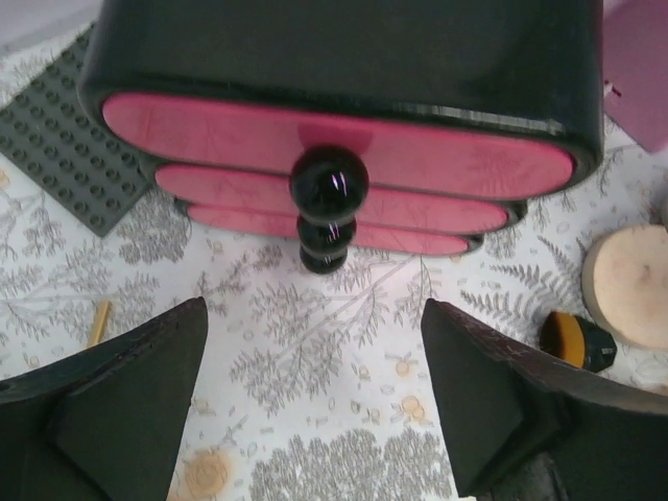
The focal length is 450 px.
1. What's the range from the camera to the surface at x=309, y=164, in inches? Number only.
6
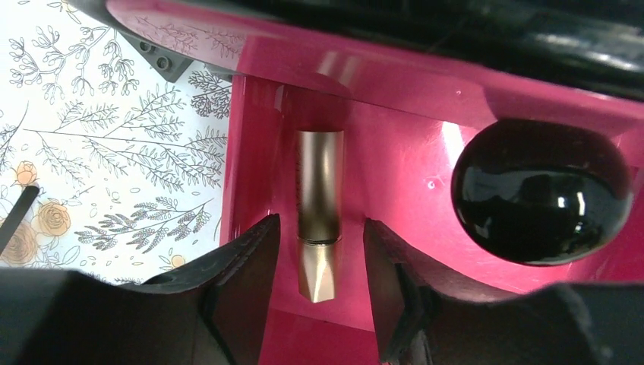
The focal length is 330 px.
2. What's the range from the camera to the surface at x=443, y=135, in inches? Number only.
6
